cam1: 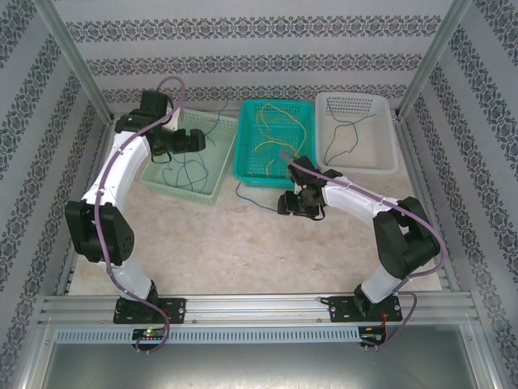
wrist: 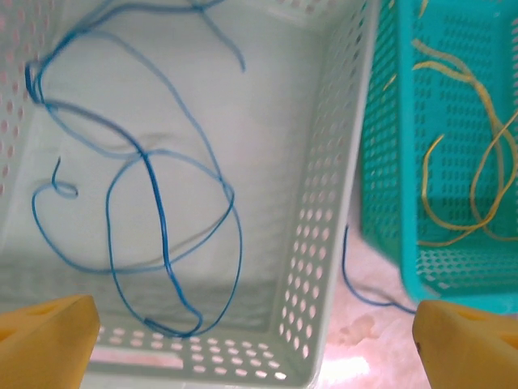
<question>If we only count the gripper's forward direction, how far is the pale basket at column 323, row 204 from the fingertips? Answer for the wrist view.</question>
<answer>15.8 cm</answer>
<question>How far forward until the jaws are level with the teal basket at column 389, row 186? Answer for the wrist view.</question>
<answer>16.8 cm</answer>
